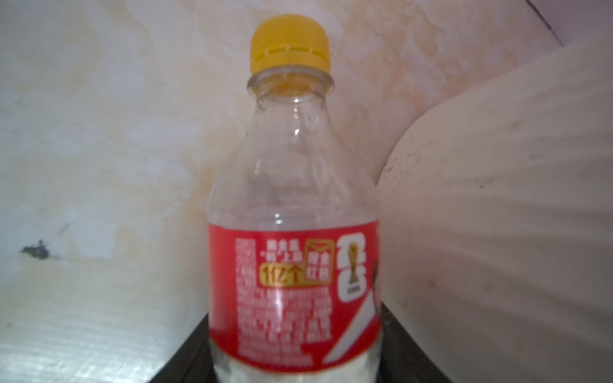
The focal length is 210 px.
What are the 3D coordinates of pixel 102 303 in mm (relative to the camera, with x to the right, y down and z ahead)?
(-79, 46, 87)

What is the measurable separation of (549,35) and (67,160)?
0.384 metres

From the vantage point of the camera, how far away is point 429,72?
15.3 cm

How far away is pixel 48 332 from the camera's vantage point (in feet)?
0.265

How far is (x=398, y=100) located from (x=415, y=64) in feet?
0.100

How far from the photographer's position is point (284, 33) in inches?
2.75

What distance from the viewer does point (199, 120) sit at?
101mm

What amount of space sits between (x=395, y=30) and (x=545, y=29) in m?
0.194

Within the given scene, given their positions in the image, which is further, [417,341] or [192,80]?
[192,80]

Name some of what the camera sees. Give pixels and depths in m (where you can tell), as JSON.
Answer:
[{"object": "bin", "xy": [497, 215]}, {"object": "plastic bottle", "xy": [295, 232], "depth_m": 0.053}, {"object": "desk", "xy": [99, 139], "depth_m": 0.088}]

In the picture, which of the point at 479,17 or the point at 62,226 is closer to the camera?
the point at 62,226

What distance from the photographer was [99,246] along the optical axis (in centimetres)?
8.7

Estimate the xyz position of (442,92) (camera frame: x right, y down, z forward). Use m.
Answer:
(0.106, -0.061, 0.157)

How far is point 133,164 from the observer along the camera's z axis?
0.091m

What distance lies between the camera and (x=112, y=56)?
0.090 meters

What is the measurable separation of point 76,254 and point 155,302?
0.113 feet

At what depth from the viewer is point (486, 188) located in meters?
0.062

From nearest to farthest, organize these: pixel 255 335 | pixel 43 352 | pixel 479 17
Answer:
1. pixel 255 335
2. pixel 43 352
3. pixel 479 17
